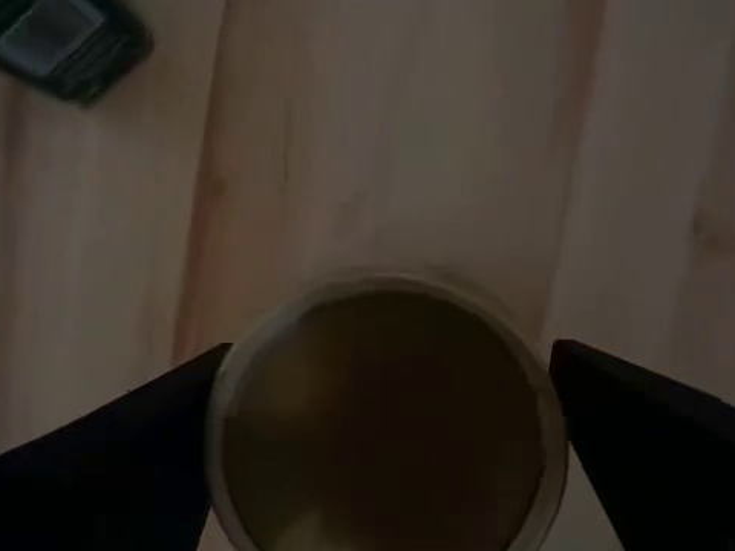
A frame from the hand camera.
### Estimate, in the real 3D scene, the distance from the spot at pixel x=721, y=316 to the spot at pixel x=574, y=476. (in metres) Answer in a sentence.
distance from the spot at pixel x=721, y=316 to the spot at pixel x=574, y=476 is roughly 0.082 m

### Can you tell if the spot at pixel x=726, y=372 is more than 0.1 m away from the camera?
Yes.

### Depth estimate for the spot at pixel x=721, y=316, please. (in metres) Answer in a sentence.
The spot at pixel x=721, y=316 sits 0.187 m from the camera.

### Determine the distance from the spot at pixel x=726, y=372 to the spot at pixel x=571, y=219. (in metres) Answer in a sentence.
The distance separating the spot at pixel x=726, y=372 and the spot at pixel x=571, y=219 is roughly 0.082 m.

